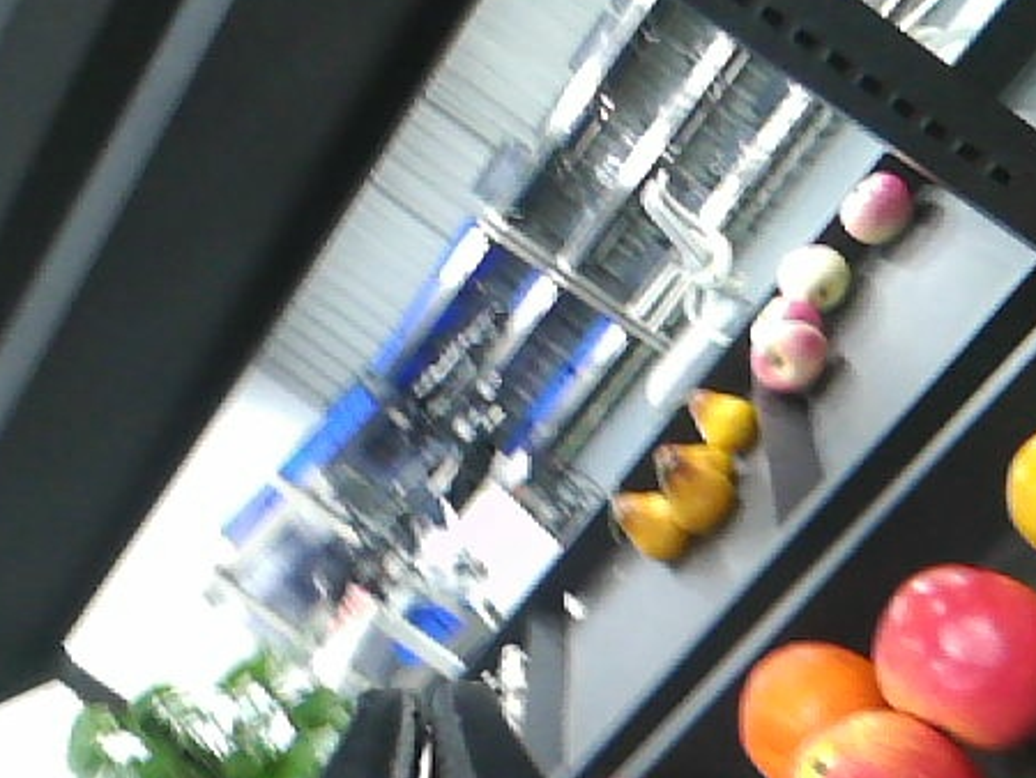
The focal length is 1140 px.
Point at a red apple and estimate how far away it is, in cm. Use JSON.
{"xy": [977, 654], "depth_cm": 53.5}
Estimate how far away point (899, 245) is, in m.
1.297
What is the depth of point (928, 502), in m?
0.742
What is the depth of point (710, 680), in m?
0.919
